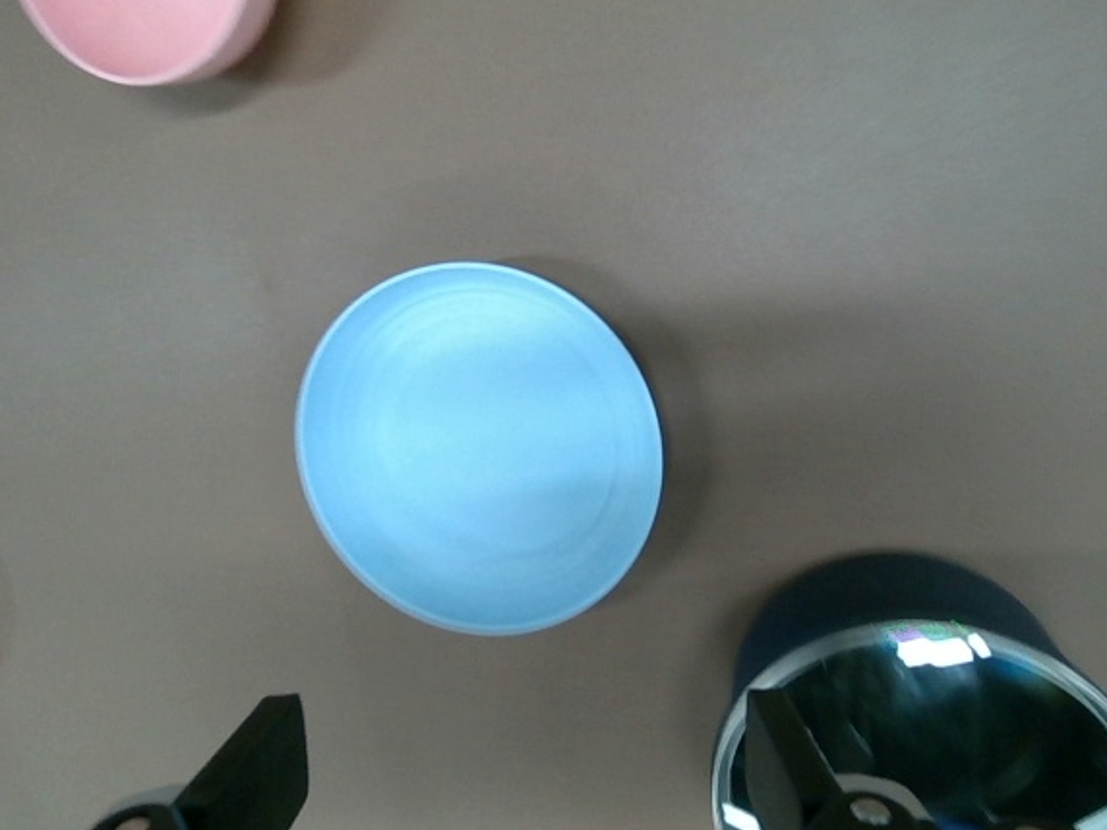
Is the light blue plate located at x=478, y=434 narrow enough for a parallel gripper with a 10 in stroke?
[A] No
[B] Yes
B
I'm trying to figure out the layout here. Is the pink plate located at x=138, y=24 on the left or the right of the light blue plate located at x=478, y=434 in the photo?
[A] right
[B] left
B
To get to the pink plate located at x=138, y=24, what vertical direction in the photo does the light blue plate located at x=478, y=434 need to move in?
[A] down
[B] up
B
